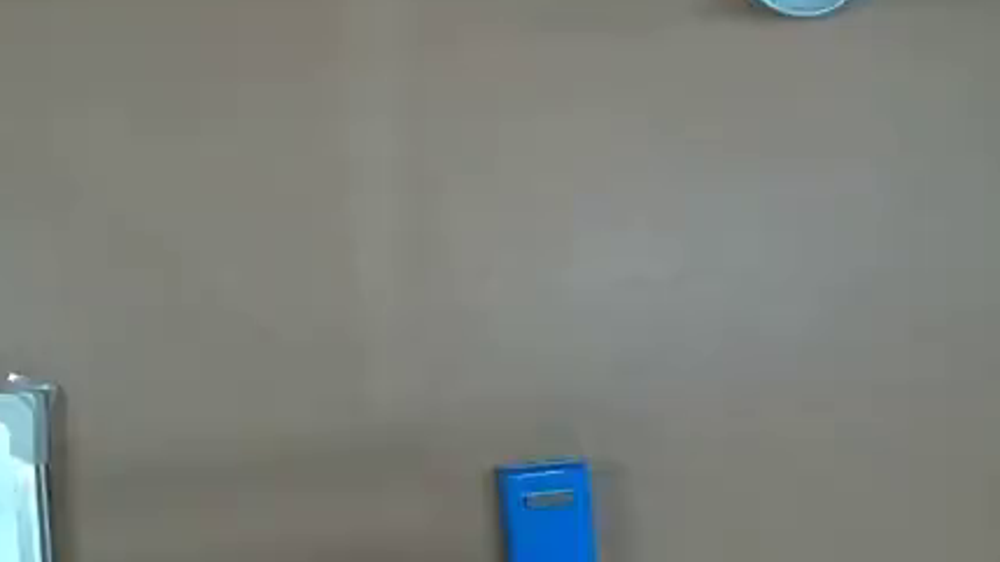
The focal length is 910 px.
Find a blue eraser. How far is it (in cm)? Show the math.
Position in the image: (548, 495)
Endpoints: (505, 558), (596, 548)
Size in pixels = √((596 - 505)² + (558 - 548)²) = 92 px
Real size ≈ 5.5 cm
Depth = focal length × real size / size in pixels = 910 × 5.5 / 92 = 54.4 cm
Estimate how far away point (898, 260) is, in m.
0.57
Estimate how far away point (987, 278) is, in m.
0.57
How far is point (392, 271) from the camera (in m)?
0.57
